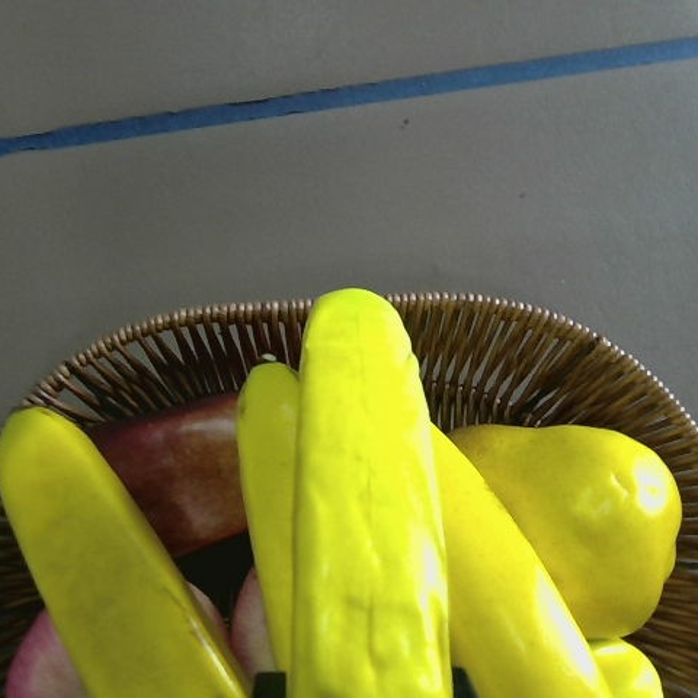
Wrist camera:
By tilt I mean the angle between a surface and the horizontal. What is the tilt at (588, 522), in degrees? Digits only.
24
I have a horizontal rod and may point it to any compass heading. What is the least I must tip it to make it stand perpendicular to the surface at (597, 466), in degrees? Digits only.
43
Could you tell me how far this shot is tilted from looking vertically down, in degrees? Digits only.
5
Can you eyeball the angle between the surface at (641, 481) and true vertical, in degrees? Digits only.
57
